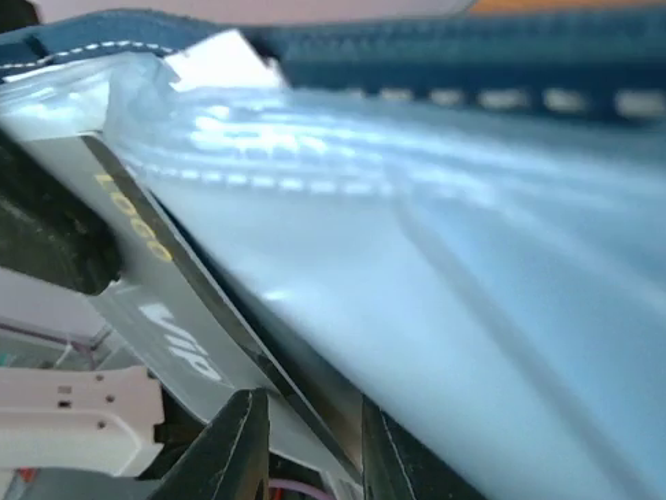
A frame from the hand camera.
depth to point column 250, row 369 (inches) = 3.8
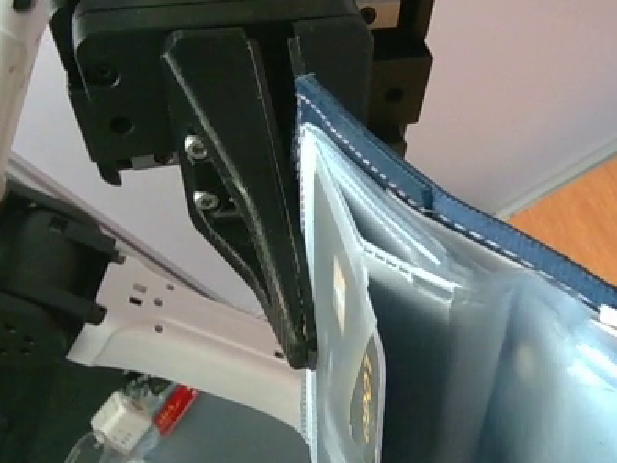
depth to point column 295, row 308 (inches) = 5.5
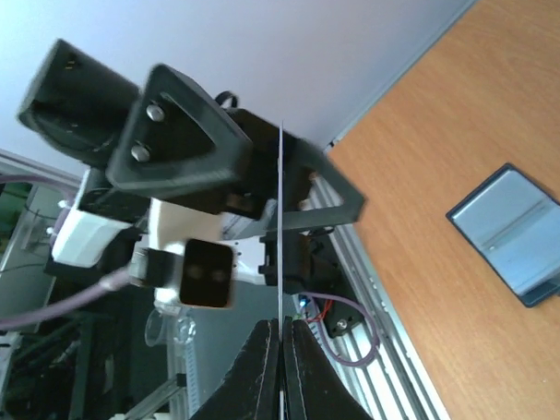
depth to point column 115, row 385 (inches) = 126.5
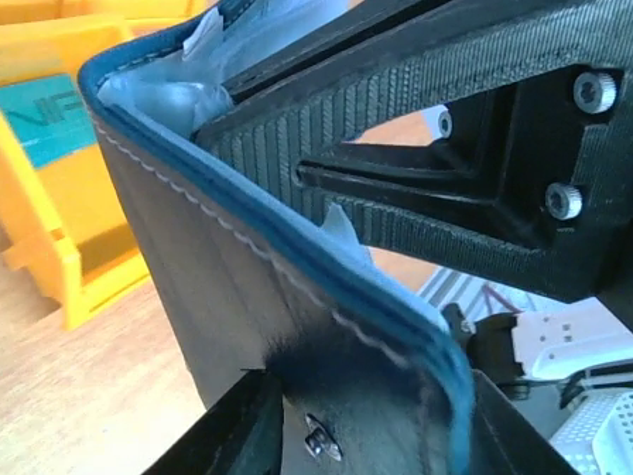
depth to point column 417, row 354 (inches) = 2.3
